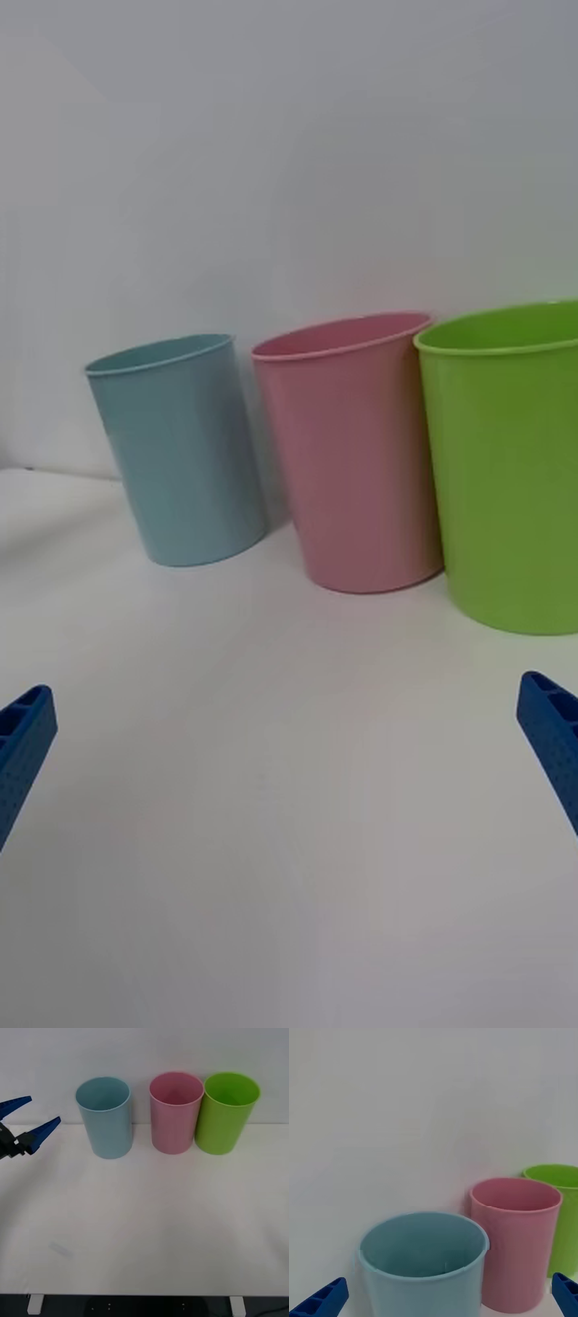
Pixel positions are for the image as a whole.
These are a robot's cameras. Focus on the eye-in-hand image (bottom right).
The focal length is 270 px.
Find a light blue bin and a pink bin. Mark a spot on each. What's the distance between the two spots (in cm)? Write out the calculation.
Light blue bin: at (419, 1316), depth ~ 30.2 cm
Pink bin: at (514, 1247), depth ~ 45.7 cm
Difference across the image ~ 15.3 cm
Depth difference = 45.7 - 30.2 = 15.5 cm
Total distance = sqrt(difference across the image**2 + depth difference**2) = sqrt(15.3**2 + 15.5**2) = 21.8 cm
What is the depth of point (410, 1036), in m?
0.373
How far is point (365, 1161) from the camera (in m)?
0.382
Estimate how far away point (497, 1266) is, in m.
0.484
